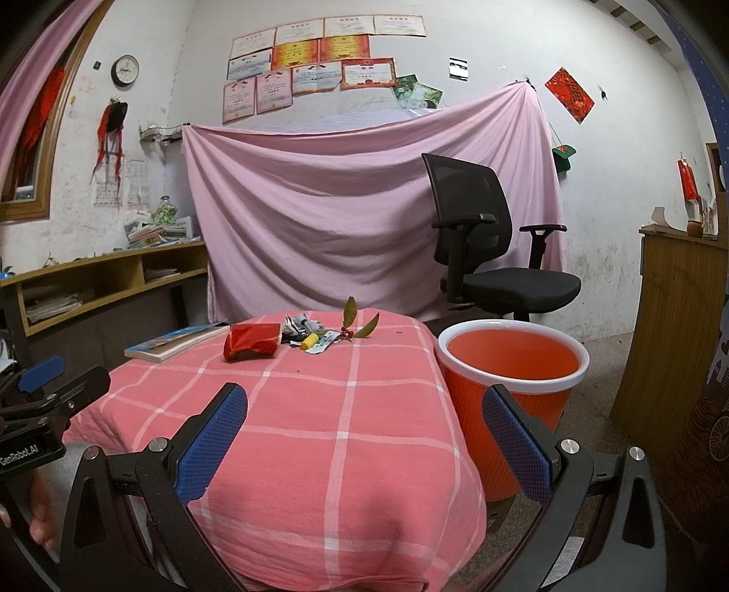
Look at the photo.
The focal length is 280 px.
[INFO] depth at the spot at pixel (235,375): 32.2 cm
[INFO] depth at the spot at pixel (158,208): 105.9 cm
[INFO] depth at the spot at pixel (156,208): 108.1 cm
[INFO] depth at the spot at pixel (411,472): 18.2 cm
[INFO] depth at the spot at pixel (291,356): 38.2 cm
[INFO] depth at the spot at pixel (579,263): 124.2 cm
